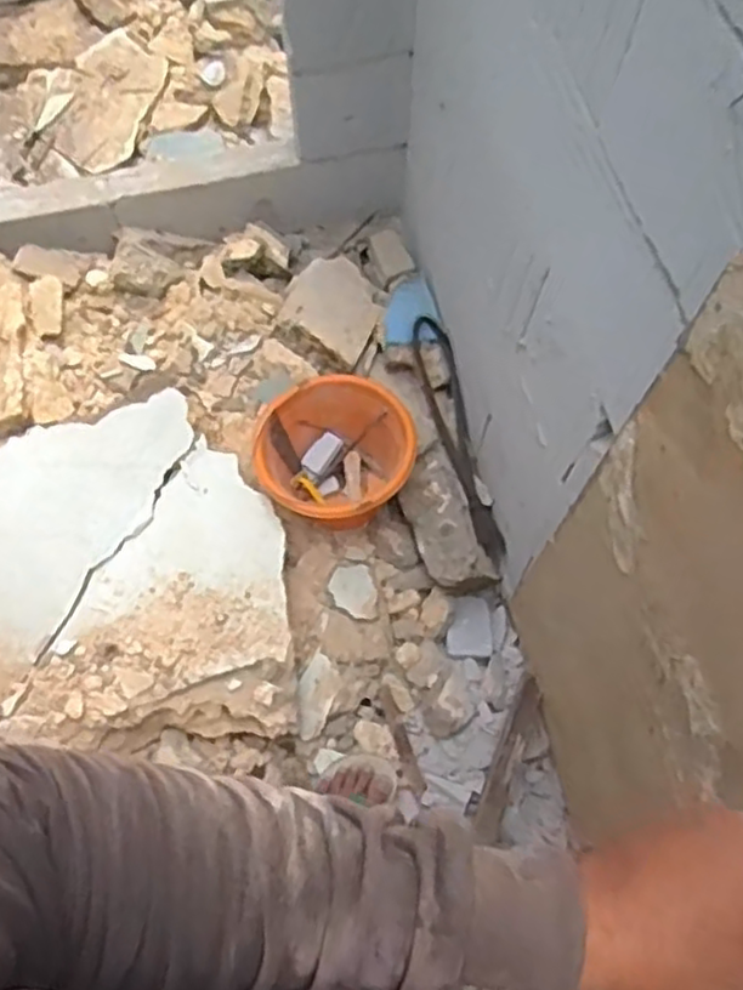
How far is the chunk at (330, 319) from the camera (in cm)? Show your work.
Edge pixels: (291, 279), (375, 331)
Physical size: about 18.0 cm
Apparent size = sqrt((375 - 291)^2 + (331 - 279)^2) = 99 px
Focal length: about 830 px
Depth = focal length * physical size / apparent size = 830 * 18.0 / 99 = 150.9 cm
